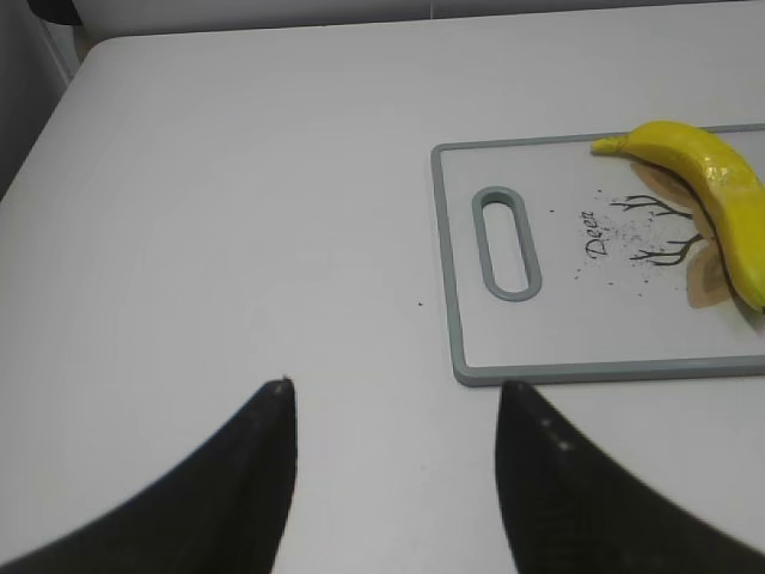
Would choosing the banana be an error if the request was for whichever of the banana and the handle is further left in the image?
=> Yes
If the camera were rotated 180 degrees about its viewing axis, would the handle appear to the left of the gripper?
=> Yes
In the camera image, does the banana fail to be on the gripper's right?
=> No
